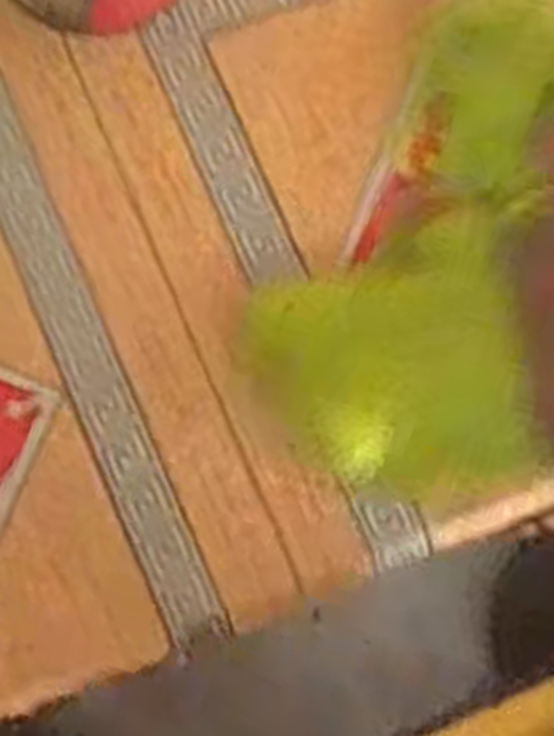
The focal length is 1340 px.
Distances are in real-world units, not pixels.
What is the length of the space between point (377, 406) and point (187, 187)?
110 mm

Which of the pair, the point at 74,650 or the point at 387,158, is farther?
the point at 387,158

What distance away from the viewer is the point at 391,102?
1.729ft

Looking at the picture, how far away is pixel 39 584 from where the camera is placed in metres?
0.469

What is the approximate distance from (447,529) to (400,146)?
0.483 feet

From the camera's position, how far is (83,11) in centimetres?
50.8

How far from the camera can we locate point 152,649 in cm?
47.3

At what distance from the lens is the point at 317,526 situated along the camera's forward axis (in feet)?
1.604

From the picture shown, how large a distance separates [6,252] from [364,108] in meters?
0.150

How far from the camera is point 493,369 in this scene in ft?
1.636

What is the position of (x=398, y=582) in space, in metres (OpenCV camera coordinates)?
(0.138, 0.248, 1.568)

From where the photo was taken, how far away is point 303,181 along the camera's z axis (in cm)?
51.8

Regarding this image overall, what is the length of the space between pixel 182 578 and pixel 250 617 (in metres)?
0.028

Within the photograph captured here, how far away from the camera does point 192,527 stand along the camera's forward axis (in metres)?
0.483

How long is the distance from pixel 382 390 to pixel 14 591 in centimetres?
15.3

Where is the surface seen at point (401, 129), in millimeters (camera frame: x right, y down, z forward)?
(47, -92, 525)

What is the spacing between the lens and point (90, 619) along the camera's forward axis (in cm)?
47.0

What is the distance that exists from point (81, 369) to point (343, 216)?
117mm

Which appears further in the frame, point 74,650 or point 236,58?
point 236,58

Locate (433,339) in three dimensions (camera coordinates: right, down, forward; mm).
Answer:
(57, -10, 504)
